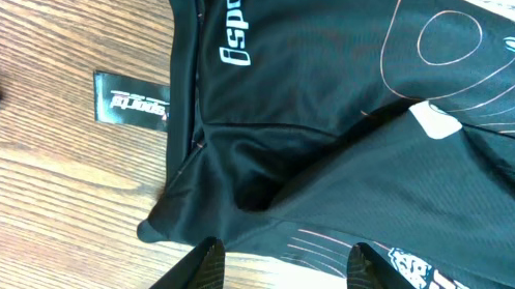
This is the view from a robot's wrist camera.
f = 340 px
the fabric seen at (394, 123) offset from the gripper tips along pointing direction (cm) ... 8.4
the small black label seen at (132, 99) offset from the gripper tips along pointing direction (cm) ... 11.1
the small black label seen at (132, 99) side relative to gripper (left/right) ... left
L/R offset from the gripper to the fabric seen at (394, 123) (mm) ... 54 right
